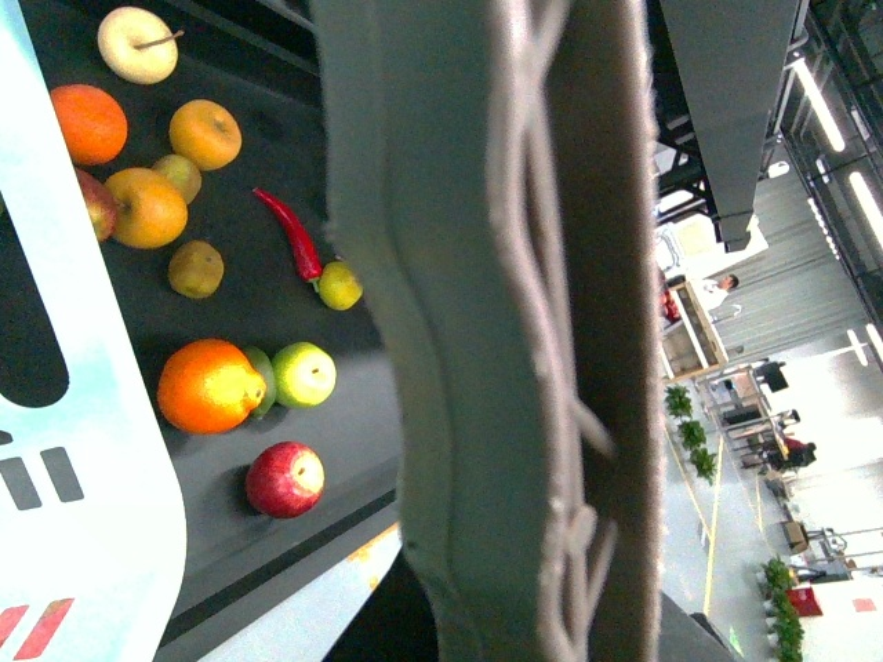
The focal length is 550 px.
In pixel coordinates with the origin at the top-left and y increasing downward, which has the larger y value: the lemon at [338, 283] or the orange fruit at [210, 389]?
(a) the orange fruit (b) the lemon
a
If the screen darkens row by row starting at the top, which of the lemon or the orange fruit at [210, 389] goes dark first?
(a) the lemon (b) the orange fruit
a
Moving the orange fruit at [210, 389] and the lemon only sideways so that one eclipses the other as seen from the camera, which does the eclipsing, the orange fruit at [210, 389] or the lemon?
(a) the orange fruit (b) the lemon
a
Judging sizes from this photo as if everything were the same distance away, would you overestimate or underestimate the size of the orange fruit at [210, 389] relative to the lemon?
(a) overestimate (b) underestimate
a
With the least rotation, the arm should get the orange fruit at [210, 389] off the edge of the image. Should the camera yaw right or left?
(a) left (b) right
b
